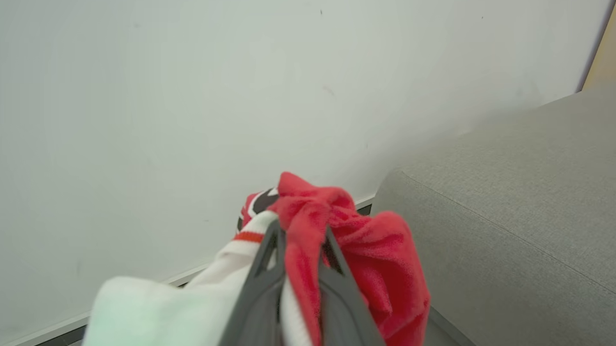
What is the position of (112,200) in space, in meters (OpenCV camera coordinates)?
(-0.396, 0.055, 0.604)

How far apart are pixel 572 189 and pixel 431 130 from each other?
22.09 inches

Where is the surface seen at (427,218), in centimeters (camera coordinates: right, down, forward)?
(22.2, 8.4, 58.3)

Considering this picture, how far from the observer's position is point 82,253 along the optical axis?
1.996 ft

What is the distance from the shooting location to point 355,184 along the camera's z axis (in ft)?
3.139

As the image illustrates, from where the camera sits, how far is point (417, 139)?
3.378 ft

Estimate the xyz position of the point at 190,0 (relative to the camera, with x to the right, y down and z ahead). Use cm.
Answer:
(-20.4, -29.9, 55.2)

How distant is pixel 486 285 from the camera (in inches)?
19.50

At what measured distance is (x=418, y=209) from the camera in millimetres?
601

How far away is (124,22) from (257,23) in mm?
237

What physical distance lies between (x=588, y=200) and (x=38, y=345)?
3.641 ft

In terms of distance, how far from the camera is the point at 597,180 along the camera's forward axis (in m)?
0.522

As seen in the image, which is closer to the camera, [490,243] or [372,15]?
[490,243]

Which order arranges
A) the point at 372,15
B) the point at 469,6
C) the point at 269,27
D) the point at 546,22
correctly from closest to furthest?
the point at 269,27, the point at 372,15, the point at 469,6, the point at 546,22

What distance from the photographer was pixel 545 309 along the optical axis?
0.427 metres

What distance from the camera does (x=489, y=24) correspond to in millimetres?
981

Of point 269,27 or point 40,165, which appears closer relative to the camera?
point 40,165

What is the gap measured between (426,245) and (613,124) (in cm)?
50.7

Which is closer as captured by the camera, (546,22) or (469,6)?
(469,6)

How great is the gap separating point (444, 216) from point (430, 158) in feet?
0.482

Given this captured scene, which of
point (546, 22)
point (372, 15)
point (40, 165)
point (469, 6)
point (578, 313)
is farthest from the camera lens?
point (546, 22)

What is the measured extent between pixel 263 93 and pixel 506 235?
527mm

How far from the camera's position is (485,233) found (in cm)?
50.4
